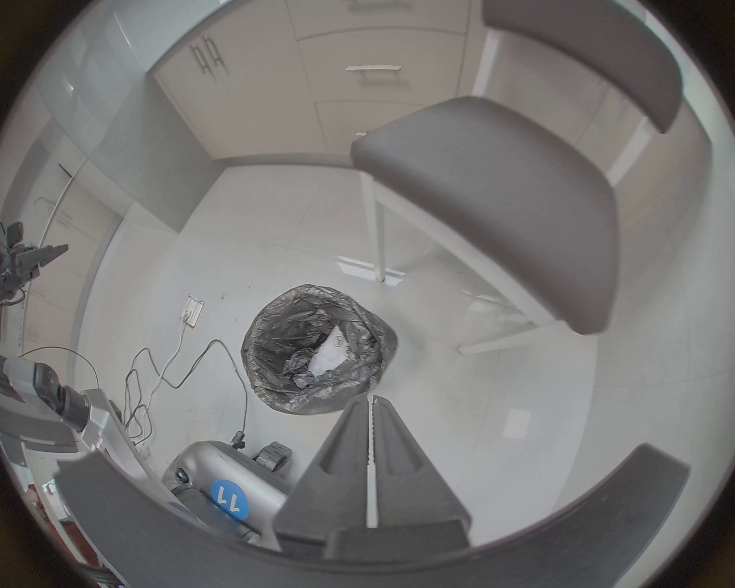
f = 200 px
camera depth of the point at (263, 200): 31.4 inches
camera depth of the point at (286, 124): 23.3 inches
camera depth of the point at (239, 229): 29.9 inches
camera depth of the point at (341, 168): 32.0 inches
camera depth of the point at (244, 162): 35.6 inches
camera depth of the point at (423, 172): 7.0 inches
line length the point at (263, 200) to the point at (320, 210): 12.4 inches
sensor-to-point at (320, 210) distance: 29.2 inches
